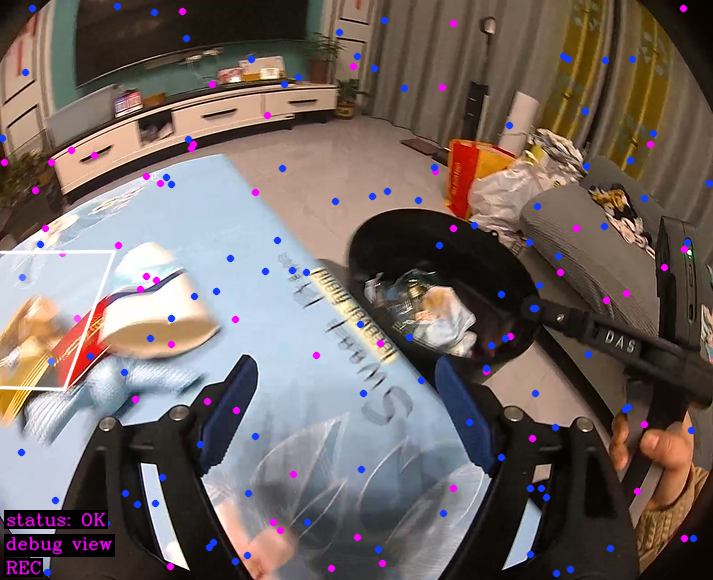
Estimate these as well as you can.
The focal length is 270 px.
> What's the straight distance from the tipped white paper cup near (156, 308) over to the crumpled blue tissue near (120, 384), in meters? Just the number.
0.063
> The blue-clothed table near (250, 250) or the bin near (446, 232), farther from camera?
bin
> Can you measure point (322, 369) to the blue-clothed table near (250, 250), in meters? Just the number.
0.144
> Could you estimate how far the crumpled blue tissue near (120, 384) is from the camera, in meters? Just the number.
0.134
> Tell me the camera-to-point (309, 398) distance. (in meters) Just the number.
0.177
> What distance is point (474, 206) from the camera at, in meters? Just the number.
0.928
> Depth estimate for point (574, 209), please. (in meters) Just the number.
0.580
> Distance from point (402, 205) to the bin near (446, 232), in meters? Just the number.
0.879
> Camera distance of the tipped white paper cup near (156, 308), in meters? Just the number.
0.156
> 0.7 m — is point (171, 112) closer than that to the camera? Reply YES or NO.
NO
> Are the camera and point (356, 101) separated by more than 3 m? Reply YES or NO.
NO
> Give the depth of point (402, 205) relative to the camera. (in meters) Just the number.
1.175
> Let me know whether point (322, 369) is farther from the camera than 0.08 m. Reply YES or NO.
YES
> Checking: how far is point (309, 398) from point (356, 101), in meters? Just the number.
2.656
